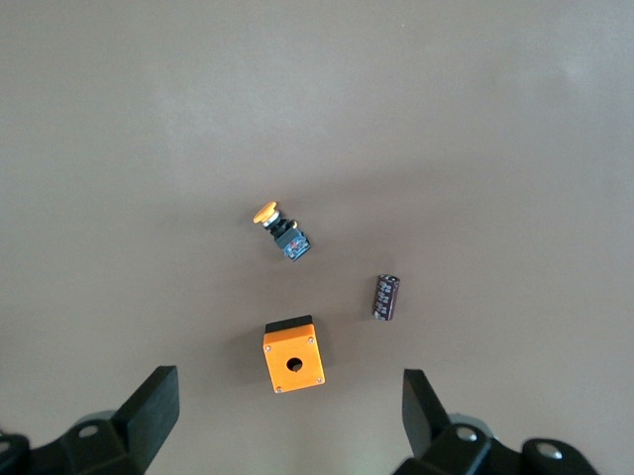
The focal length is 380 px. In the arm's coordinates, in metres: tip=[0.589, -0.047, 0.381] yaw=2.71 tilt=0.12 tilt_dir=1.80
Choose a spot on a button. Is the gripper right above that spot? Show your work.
Button: pixel (283, 230)
Where the gripper would land: (288, 227)
Offset right in the picture ≈ -0.006 m
Offset up in the picture ≈ -0.003 m
Picture right, in the arm's axes = (cos(yaw), sin(yaw)) = (cos(2.71), sin(2.71)) = (-0.908, 0.418)
Picture up, in the arm's axes = (-sin(yaw), cos(yaw)) = (-0.418, -0.908)
Move = offset right × picture right + offset up × picture up = -0.006 × (-0.908, 0.418) + (-0.003) × (-0.418, -0.908) = (0.007, 0.000) m
New position = tip + move = (0.589, -0.047) + (0.007, 0.000) = (0.596, -0.047) m
Distance to move = √(0.007² + 0.000²) = 0.007 m
Lined up (within 0.02 m)? 0.007 < 0.02, so yes
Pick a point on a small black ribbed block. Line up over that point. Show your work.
Small black ribbed block: pixel (386, 297)
Where the gripper would land: (288, 227)
Offset right in the picture ≈ 0.138 m
Offset up in the picture ≈ -0.106 m
Picture right, in the arm's axes = (cos(yaw), sin(yaw)) = (cos(2.71), sin(2.71)) = (-0.908, 0.418)
Picture up, in the arm's axes = (-sin(yaw), cos(yaw)) = (-0.418, -0.908)
Move = offset right × picture right + offset up × picture up = 0.138 × (-0.908, 0.418) + (-0.106) × (-0.418, -0.908) = (-0.081, 0.154) m
New position = tip + move = (0.589, -0.047) + (-0.081, 0.154) = (0.508, 0.107) m
Distance to move = √((-0.081)² + 0.154²) = 0.174 m
Already lined up (within 0.02 m)? 0.174 ≥ 0.02, so no
